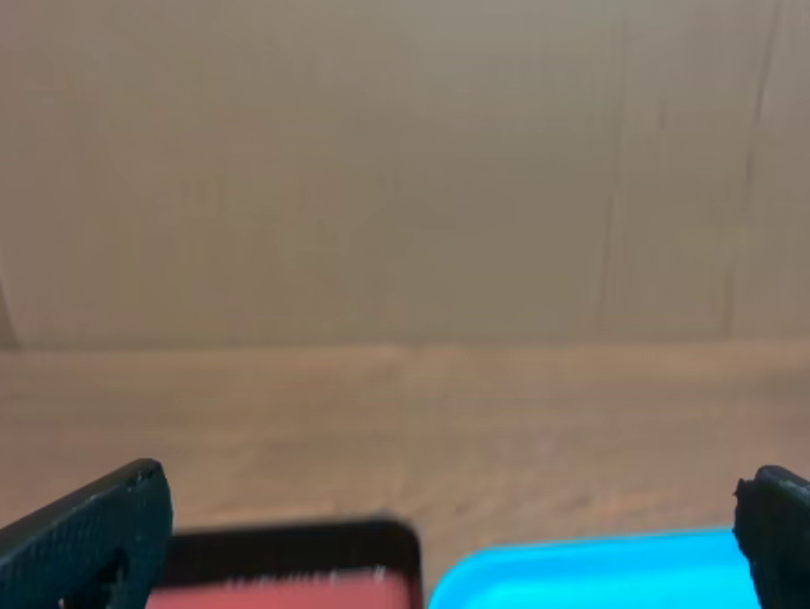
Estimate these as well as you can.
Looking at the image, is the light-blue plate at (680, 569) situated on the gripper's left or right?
right
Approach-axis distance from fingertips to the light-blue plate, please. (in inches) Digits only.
7.1
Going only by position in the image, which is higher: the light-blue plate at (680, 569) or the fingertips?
the fingertips
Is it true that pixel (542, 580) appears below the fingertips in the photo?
yes
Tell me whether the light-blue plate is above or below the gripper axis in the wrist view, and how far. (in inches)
down by 9.9
